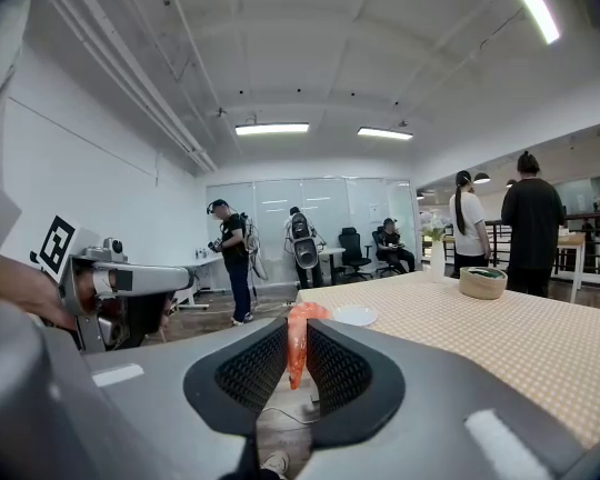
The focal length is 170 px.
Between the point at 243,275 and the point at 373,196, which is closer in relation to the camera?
the point at 243,275

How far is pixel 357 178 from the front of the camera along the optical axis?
381.9 centimetres

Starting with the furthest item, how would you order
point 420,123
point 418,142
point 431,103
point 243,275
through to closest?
point 418,142
point 420,123
point 431,103
point 243,275

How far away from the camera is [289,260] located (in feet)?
11.600

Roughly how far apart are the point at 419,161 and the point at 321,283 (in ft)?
13.808

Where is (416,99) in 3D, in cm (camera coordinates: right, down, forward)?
(248.8, -295.7, 246.4)

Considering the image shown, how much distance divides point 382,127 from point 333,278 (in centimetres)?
375.0

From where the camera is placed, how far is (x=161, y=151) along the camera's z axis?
79.98 inches

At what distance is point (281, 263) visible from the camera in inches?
138.27

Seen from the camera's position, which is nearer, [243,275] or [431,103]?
[243,275]

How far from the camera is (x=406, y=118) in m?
2.914

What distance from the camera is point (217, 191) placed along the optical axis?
10.897 feet

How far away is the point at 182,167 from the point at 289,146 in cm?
236.7

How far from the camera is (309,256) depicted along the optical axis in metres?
2.311

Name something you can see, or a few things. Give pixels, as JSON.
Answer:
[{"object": "round bowl", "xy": [483, 280]}, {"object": "orange shrimp", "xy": [296, 347]}]

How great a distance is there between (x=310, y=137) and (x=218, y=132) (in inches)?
84.50

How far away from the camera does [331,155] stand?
3.733m

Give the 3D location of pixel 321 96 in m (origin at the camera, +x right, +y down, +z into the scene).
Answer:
(0.419, -2.716, 2.544)
